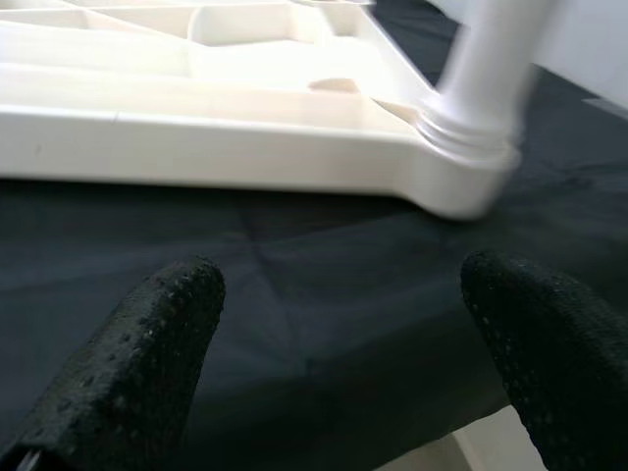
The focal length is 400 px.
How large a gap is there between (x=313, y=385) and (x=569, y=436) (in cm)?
9.6

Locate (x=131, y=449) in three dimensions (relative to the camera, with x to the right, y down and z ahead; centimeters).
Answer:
(-2.8, 3.2, 6.0)

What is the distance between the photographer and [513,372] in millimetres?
81

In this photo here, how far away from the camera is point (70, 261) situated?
16.6 cm

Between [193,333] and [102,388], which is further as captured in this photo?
[193,333]

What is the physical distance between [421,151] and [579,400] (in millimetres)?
155

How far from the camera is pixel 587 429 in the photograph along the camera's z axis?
0.208ft

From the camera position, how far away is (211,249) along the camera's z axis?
7.13 inches

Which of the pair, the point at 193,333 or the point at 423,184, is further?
the point at 423,184

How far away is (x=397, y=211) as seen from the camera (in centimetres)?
21.6

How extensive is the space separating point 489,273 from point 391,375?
0.287 feet

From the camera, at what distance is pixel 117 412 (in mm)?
56

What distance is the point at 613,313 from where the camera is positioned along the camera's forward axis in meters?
0.066

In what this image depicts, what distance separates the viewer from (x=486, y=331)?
0.092 m

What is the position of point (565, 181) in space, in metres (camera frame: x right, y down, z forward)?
(0.164, -0.037, 0.267)

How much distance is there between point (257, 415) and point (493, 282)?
0.314ft

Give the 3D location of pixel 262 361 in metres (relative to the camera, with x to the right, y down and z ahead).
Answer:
(-0.021, 0.046, 0.146)

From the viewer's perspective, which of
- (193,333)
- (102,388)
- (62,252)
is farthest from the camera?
(62,252)

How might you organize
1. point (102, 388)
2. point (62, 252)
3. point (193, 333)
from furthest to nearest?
point (62, 252), point (193, 333), point (102, 388)

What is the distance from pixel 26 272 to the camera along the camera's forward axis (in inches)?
6.27

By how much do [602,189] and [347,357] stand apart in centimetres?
22.1

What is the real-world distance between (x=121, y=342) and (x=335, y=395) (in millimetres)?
109

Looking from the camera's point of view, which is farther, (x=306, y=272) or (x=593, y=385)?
(x=306, y=272)
